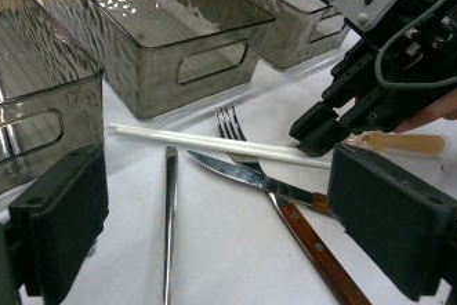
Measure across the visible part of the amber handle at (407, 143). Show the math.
True size ≈ 8.4 cm
Edge pixels: (366, 141), (446, 145)
Apparent size = √((446 - 366)² + (145 - 141)²) = 80 px
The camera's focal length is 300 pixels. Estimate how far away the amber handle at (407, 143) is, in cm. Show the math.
Depth = focal length · true size / apparent size = 300 · 8.4 / 80 = 31.5 cm
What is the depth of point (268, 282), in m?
0.195
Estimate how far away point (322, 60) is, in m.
0.410
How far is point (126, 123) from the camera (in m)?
0.272
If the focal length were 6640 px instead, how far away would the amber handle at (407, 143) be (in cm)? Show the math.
Depth = focal length · true size / apparent size = 6640 · 8.4 / 80 = 697.2 cm
